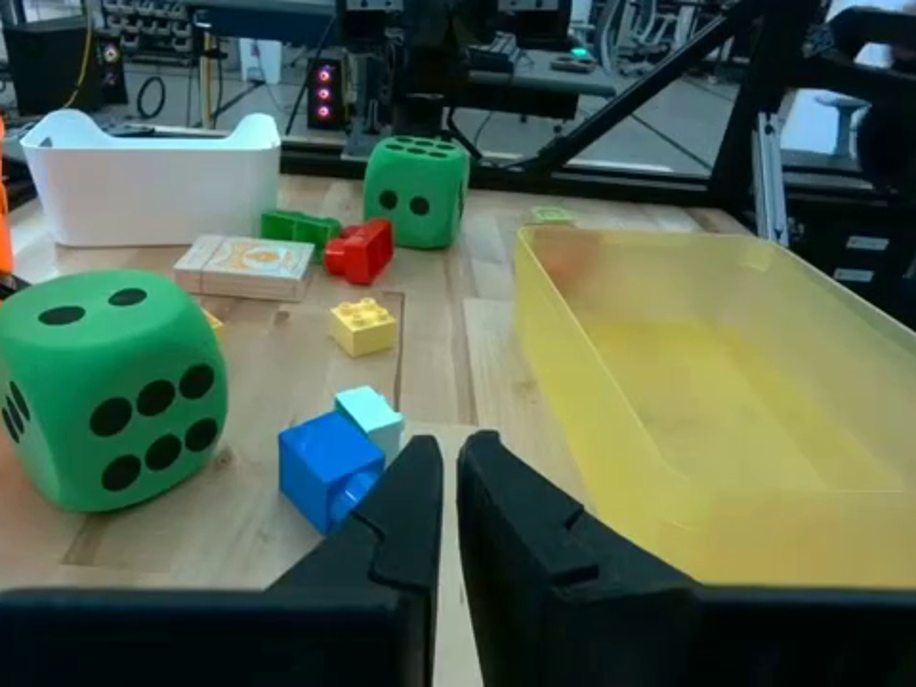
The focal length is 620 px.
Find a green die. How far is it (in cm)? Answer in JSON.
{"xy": [105, 371], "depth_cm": 23.3}
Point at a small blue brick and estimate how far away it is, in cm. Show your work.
Pixel: (331, 460)
Edges: (290, 496), (357, 429)
Size in pixels = sqrt((357 - 290)**2 + (496 - 429)**2) = 95 px
Actual size ~ 4.2 cm
Depth = focal length * actual size / size in pixels = 620 * 4.2 / 95 = 27.4 cm
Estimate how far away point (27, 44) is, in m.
3.955
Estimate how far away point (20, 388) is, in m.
0.231
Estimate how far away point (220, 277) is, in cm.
44.0
